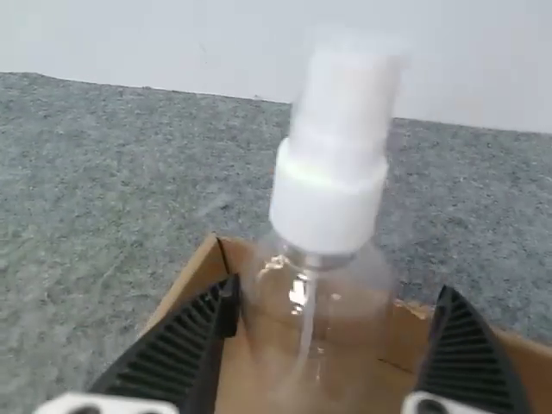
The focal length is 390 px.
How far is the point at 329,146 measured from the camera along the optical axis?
67mm

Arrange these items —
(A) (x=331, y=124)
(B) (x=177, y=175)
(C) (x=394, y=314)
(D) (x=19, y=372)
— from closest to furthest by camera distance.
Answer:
(A) (x=331, y=124)
(C) (x=394, y=314)
(D) (x=19, y=372)
(B) (x=177, y=175)

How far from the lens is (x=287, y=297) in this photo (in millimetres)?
95

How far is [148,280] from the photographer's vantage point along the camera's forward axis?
21.0 centimetres

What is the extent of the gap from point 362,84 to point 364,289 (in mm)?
51

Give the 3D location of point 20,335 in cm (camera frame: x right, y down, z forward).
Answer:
(-12.9, 6.3, 18.9)

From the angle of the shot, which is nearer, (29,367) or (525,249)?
(29,367)

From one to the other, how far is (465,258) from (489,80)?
13.8cm

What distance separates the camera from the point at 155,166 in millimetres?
272

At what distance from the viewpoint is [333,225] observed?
0.07m

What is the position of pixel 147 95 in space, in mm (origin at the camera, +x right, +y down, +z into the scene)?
(-115, -95, 331)

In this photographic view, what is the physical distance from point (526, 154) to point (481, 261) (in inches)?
4.42

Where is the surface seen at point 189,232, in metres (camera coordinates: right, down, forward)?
(-0.057, 0.015, 0.233)

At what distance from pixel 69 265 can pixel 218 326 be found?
0.507 feet

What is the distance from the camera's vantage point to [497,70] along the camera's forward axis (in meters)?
0.27

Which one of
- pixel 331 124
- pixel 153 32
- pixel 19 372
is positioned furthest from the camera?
pixel 153 32

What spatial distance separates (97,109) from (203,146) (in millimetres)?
103

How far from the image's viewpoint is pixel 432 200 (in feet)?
0.83

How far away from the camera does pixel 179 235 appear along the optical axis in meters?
0.23

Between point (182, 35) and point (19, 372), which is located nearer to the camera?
point (19, 372)

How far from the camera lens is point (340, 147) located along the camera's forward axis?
0.220 feet

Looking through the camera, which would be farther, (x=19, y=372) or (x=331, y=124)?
(x=19, y=372)

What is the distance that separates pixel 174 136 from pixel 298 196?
241 millimetres
